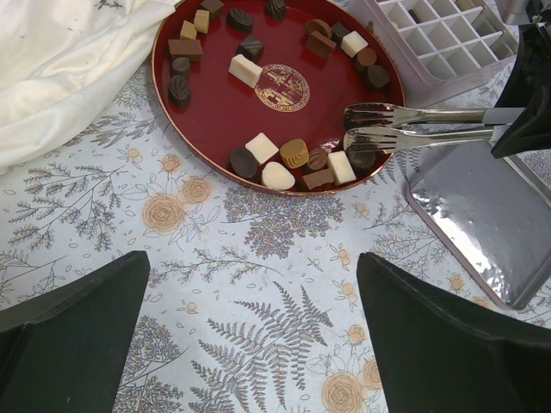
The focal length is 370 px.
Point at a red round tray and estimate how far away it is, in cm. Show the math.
Pixel: (227, 115)
Endpoints: (158, 97), (403, 97)
Size in the image = 403 - 158 = 245 px
Actual size ≈ 29.3 cm
Distance = focal length × actual size / size in the image = 370 × 29.3 / 245 = 44.2 cm
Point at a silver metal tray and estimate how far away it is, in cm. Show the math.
Pixel: (493, 212)
Endpoints: (441, 155), (549, 276)
Size in the image = √((549 - 441)² + (276 - 155)²) = 162 px
Actual size ≈ 18.9 cm
Distance = focal length × actual size / size in the image = 370 × 18.9 / 162 = 43.2 cm
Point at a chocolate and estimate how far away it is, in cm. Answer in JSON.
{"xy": [239, 21], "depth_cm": 45.1}
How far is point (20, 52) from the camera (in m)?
0.344
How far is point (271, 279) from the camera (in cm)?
35.8
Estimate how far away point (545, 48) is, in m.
0.302
